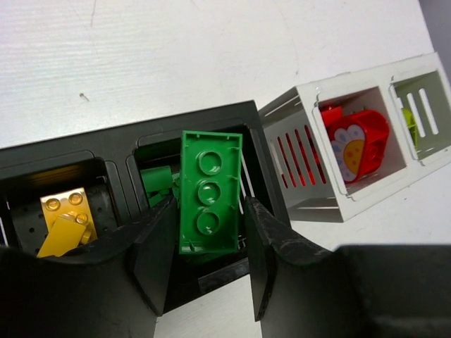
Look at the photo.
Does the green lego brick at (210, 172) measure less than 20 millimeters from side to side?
No
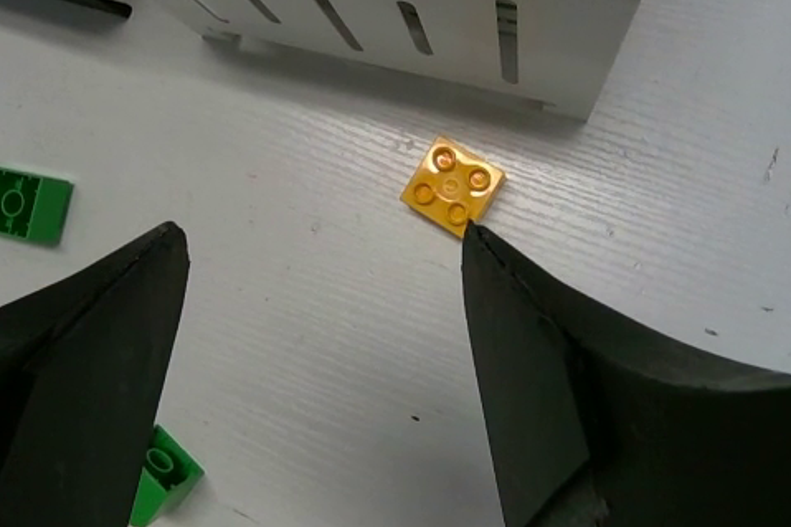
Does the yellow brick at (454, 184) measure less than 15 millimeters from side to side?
No
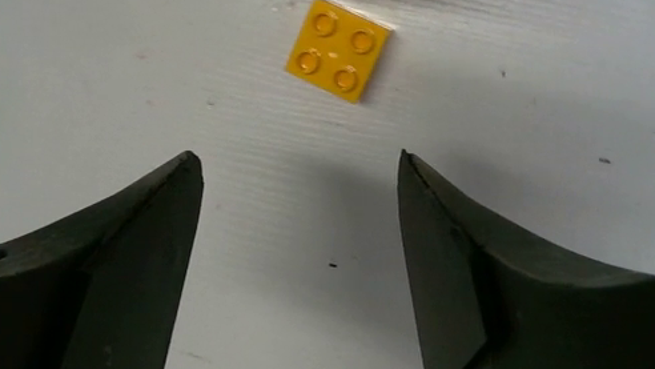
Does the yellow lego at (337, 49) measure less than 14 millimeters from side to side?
No
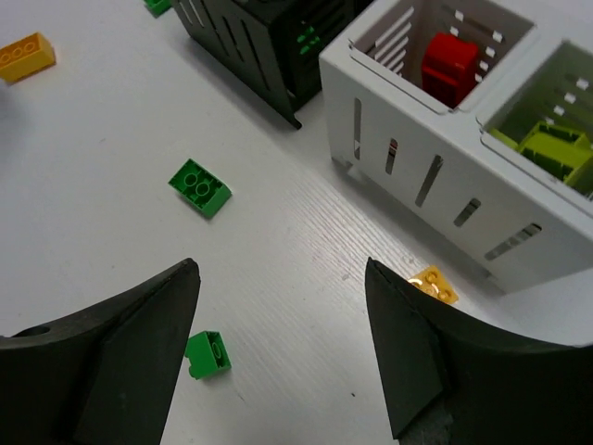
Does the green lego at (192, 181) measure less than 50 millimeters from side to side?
Yes
